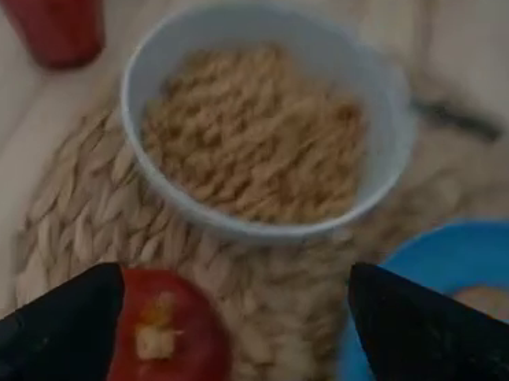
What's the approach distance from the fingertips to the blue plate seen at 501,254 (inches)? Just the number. 5.3
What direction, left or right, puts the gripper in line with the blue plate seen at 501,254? right
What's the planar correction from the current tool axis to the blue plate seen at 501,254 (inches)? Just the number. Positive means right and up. 6.4, -2.2
